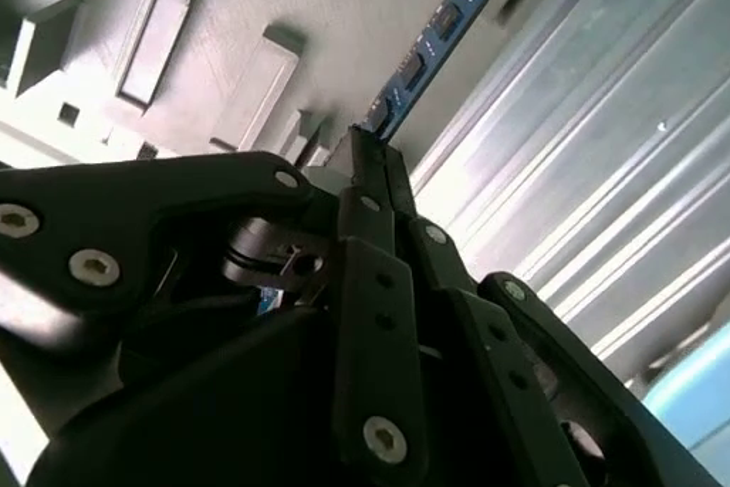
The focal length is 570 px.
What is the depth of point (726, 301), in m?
0.289
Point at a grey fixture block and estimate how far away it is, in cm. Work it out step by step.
Position in the image: (164, 6)
Endpoints: (131, 28), (173, 45)
Apparent size = sqrt((173 - 131)^2 + (45 - 28)^2) = 45 px
True size ≈ 1.7 cm
Depth = focal length * true size / apparent size = 570 * 1.7 / 45 = 21.5 cm
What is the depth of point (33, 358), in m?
0.071
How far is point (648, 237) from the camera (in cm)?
28.7
